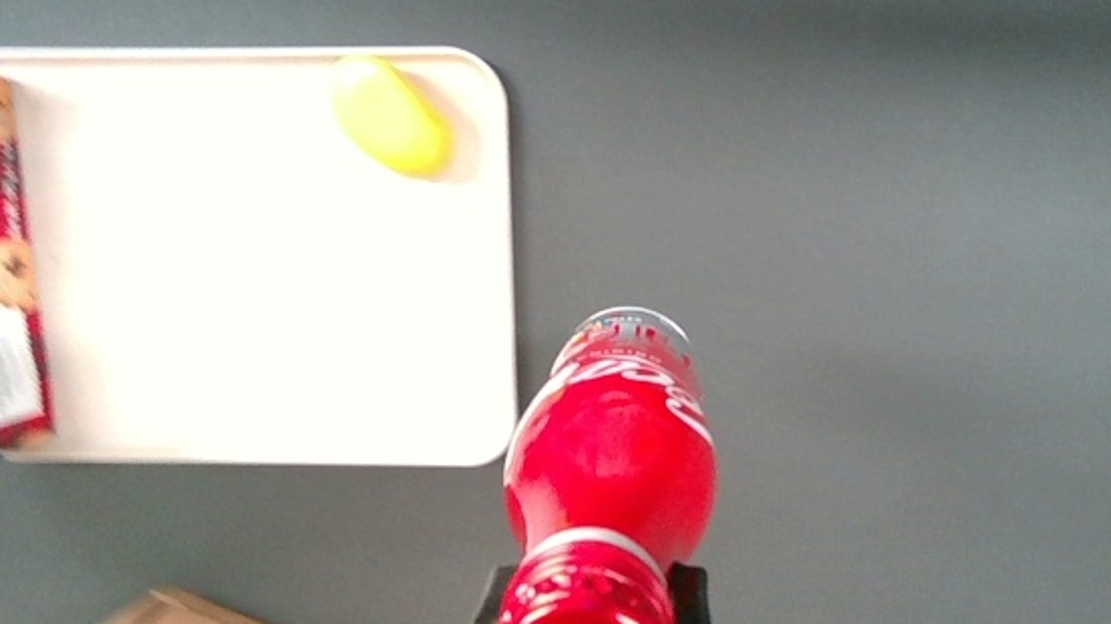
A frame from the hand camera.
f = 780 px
> What camera-frame translation would place the bottle at x=612, y=462 exactly where the yellow fruit at x=384, y=113 is (left/right, up/down, forward/back)? Report lengths in inches. Count right and up and forward as positive. Answer in JSON.
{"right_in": -5.5, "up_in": 6.2, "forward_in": 10.9}
> Taking the cream-white rimmed tray at x=263, y=297 as the fixed target, in which direction, right or left, must the bottle travel within the frame? Answer in JSON.
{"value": "left"}
> To reach where the cream-white rimmed tray at x=263, y=297 sits, must the bottle move closer to the camera or farther from the camera? Answer in JSON.
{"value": "farther"}
> Looking at the gripper camera image, is the yellow fruit at x=384, y=113 narrower than 3 inches? Answer in JSON.
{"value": true}
> Moving the yellow fruit at x=384, y=113 toward the cream-white rimmed tray at x=263, y=297: up or down, as seen in the picture? Answer in JSON.
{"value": "down"}
